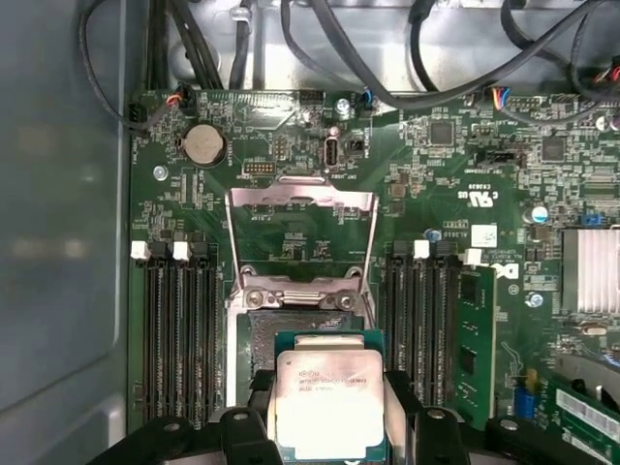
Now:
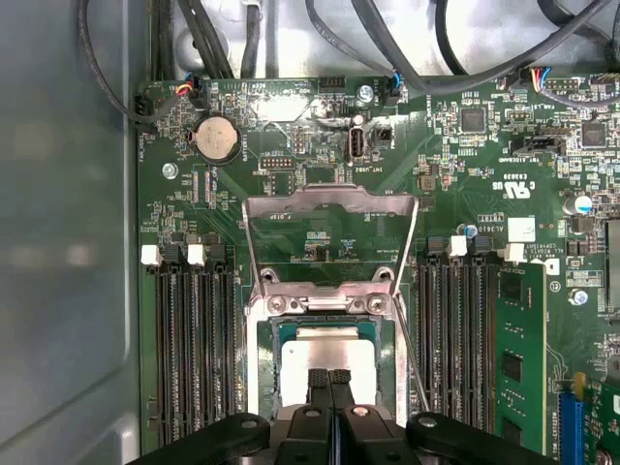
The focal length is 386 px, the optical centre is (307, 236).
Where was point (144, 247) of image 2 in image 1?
[134, 243]
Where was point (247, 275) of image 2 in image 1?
[229, 271]
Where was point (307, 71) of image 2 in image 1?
[291, 83]
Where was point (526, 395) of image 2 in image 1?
[478, 388]
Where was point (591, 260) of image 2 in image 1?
[547, 265]
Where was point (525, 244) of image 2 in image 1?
[486, 249]
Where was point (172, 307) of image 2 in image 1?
[159, 299]
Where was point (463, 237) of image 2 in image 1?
[426, 241]
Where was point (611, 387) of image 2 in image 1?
[555, 381]
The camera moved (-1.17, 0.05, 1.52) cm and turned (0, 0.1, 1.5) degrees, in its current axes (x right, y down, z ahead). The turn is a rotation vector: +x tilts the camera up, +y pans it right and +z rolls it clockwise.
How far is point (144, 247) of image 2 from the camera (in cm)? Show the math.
Same point in image 1: (134, 243)
Lens distortion: small
Corrected for the turn = (134, 243) rotated by (0, -0.1, -1.5) degrees = (133, 248)
Parallax in x = 133 - 144 = -11 px
Pixels from centre = 133 - 307 = -174 px
Depth = (focal length × move right - pixels from centre × move ahead) / parallax = (386 × (-1.17) - (-174) × 1.52) / (-11) = (-451.62 - (-264.48)) / (-11) = -187.14 / (-11) = 17.0 cm
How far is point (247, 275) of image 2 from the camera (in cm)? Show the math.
Same point in image 1: (229, 271)
Lens distortion: small
Corrected for the turn = (229, 271) rotated by (0, -0.1, -1.5) degrees = (229, 273)
Parallax in x = 229 - 247 = -18 px
Pixels from centre = 229 - 307 = -78 px
Depth = (focal length × move right - pixels from centre × move ahead) / parallax = (386 × (-1.17) - (-78) × 1.52) / (-18) = (-451.62 - (-118.56)) / (-18) = -333.06 / (-18) = 18.5 cm
